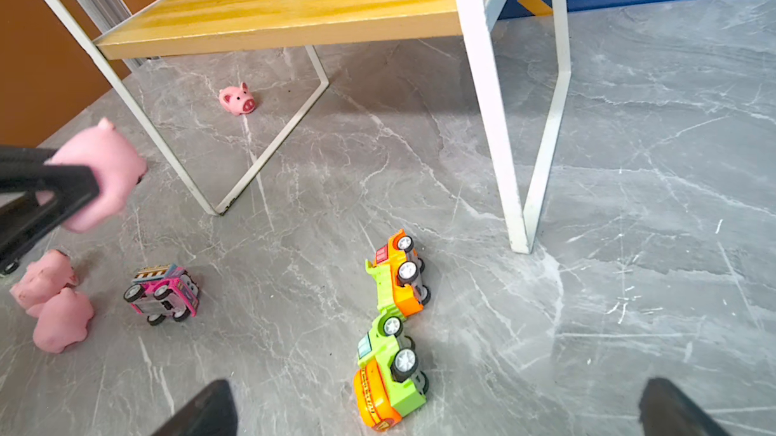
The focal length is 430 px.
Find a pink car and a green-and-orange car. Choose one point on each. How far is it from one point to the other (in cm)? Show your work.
Pink car: at (162, 293), depth: about 30.1 cm
Green-and-orange car: at (390, 383), depth: about 22.0 cm
Gap in the image plane: about 17.0 cm
Depth gap = 30.1 - 22.0 = 8.1 cm
Straight-line distance = sqrt(gap in the image plane^2 + depth gap^2) = sqrt(17.0^2 + 8.1^2) = 18.8 cm
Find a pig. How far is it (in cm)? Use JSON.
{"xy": [47, 275], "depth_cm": 35.6}
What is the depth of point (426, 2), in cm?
20.3
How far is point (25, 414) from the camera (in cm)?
29.4
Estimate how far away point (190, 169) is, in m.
0.466
